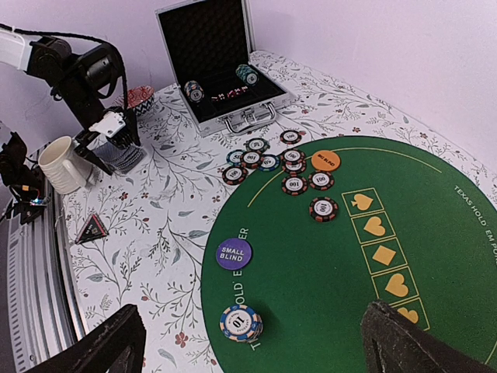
Q1. Which way is the orange button near (x=324, y=159) from the fingertips, left or right, and how far (mm)?
A1. Right 125 millimetres

Q2. How much farther forward along the tool axis is the orange button near (x=324, y=159) than the fingertips (mm)?
A2. 342 millimetres

